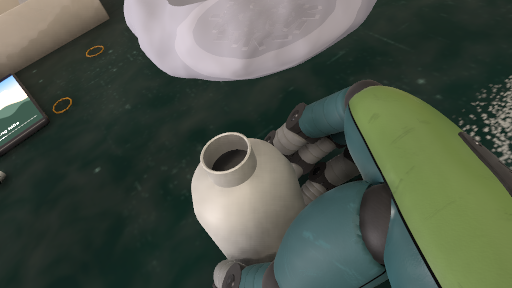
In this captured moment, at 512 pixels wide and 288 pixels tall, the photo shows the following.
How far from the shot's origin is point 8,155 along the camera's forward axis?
1.228 ft

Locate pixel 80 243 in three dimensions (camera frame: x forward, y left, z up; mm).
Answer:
(275, 135, -77)

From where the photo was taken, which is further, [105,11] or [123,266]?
[105,11]

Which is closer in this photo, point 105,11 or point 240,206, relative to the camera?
point 240,206

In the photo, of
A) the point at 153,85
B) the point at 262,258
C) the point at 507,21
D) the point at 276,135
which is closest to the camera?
the point at 262,258

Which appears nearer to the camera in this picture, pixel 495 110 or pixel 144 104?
pixel 495 110

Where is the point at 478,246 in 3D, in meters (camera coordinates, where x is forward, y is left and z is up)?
(0.070, -0.044, -0.020)

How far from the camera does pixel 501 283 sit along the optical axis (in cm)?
6.5

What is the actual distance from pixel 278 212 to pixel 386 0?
0.32 meters

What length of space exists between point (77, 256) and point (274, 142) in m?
0.18

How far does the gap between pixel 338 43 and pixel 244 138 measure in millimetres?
240

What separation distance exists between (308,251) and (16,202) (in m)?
0.32

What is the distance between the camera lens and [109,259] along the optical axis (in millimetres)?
259

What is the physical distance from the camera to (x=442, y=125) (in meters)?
0.10

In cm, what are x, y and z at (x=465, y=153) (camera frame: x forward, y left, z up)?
(9.3, -5.4, -0.2)

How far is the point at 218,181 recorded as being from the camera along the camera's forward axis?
14.6 centimetres

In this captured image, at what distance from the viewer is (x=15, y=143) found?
0.38 metres

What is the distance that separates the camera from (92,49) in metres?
0.48

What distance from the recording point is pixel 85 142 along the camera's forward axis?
0.35 meters

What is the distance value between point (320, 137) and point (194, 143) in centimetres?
16.0

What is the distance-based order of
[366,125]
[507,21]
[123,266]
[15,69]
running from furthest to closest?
[15,69] → [507,21] → [123,266] → [366,125]

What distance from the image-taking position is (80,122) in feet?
1.25

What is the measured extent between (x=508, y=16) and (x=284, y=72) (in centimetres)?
20.2
